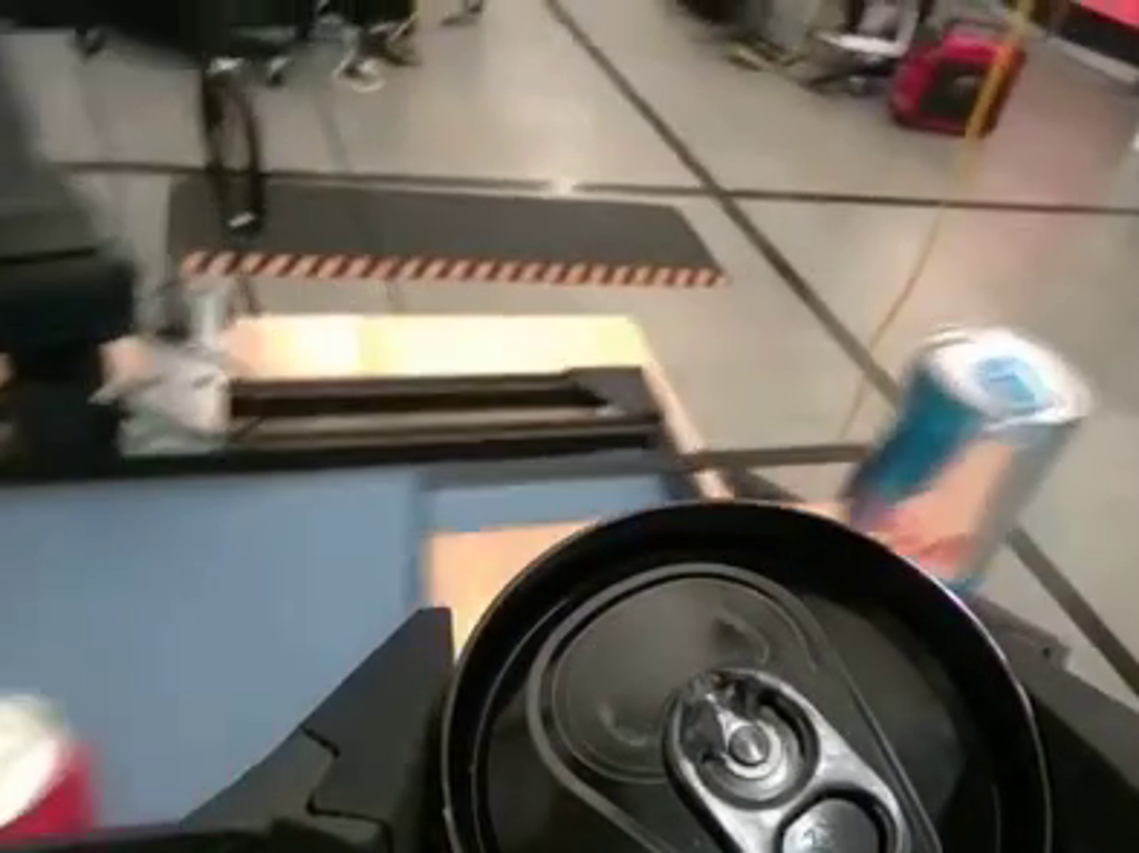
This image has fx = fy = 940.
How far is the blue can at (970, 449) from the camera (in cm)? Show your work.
Real size ≈ 4.7 cm
Edges: (899, 404), (1034, 489)
Apparent size = √((1034 - 899)² + (489 - 404)²) = 160 px
Distance from the camera = focal length · real size / apparent size = 940 · 4.7 / 160 = 27.6 cm
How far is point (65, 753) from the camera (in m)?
0.309
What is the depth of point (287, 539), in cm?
55.1
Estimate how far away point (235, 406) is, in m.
0.609
